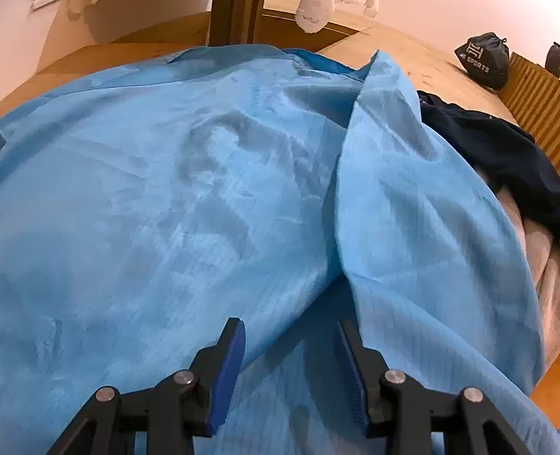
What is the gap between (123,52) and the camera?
1.463 feet

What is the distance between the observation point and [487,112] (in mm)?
542

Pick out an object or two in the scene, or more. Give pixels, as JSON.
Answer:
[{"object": "dark navy garment", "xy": [531, 171]}]

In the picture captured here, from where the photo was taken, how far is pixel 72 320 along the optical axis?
0.474 feet

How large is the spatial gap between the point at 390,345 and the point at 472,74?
133.1cm

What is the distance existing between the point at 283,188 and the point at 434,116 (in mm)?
255

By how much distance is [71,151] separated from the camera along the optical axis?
242mm

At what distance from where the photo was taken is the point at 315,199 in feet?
0.727

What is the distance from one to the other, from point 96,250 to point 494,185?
39.2cm

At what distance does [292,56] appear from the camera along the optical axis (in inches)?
14.53

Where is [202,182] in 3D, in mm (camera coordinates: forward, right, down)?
(231, -68, -40)

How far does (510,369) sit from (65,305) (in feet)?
1.125

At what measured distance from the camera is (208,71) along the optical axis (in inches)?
13.79

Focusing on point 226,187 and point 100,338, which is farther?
point 226,187

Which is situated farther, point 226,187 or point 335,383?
point 226,187

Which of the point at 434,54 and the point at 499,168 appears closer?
the point at 499,168

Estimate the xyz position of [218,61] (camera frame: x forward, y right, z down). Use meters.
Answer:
(0.355, -0.096, -0.257)

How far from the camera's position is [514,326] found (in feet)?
0.480
